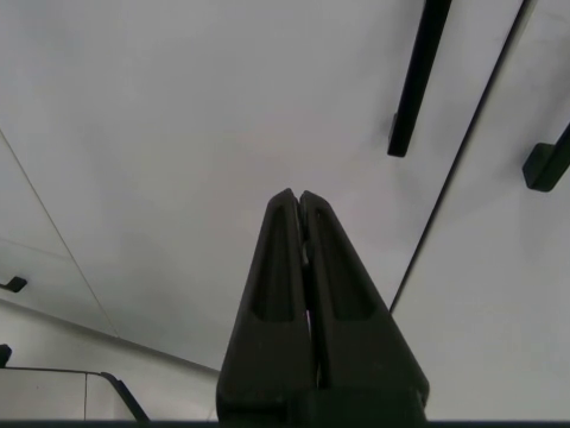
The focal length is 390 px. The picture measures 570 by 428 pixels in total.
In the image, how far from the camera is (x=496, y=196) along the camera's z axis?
256 millimetres

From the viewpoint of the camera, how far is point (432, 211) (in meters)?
0.285

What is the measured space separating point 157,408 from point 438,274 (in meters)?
0.532

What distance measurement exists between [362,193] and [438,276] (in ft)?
0.343

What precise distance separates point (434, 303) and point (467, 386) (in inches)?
6.17

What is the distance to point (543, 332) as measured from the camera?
33.3cm

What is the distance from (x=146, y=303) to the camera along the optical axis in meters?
0.535

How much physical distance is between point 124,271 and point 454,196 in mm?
397

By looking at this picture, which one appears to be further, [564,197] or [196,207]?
[196,207]

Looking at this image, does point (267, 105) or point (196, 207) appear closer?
point (267, 105)

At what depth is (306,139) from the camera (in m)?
0.266

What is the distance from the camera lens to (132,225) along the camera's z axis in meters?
0.404

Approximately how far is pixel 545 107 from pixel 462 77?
4.7 cm

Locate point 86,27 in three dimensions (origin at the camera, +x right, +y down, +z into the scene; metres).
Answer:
(-0.133, -0.124, 0.251)

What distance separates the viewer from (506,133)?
226 millimetres

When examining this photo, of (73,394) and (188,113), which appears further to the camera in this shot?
(73,394)

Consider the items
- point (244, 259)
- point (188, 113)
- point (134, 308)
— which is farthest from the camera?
point (134, 308)

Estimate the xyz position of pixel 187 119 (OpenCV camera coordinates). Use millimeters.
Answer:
(-73, -70, 283)

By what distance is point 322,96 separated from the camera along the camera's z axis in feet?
0.789

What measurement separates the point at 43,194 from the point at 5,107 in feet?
0.374

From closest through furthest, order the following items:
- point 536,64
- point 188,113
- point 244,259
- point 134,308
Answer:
1. point 536,64
2. point 188,113
3. point 244,259
4. point 134,308

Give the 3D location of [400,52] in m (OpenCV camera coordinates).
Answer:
(0.062, -0.087, 0.210)

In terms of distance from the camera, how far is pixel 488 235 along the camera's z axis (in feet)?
0.916
